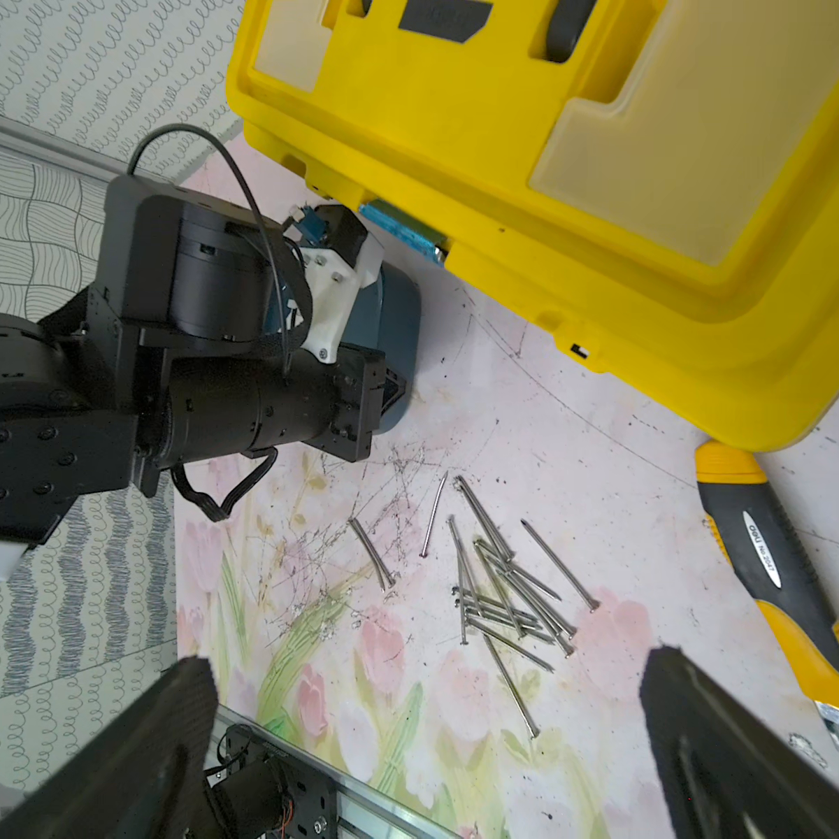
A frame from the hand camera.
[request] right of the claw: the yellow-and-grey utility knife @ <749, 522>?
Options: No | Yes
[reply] Yes
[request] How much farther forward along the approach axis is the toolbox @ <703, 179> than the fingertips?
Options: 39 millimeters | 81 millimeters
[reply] 81 millimeters
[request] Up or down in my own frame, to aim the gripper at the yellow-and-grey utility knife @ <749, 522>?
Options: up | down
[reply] down
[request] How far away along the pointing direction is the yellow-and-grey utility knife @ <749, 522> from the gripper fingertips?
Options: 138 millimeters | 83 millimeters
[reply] 138 millimeters
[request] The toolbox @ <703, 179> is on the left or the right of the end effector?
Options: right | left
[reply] right
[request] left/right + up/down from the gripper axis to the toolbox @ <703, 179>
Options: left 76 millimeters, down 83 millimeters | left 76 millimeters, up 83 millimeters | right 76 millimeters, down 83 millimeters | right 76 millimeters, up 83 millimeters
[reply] right 76 millimeters, up 83 millimeters
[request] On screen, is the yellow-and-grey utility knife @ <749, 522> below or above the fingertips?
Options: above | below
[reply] above
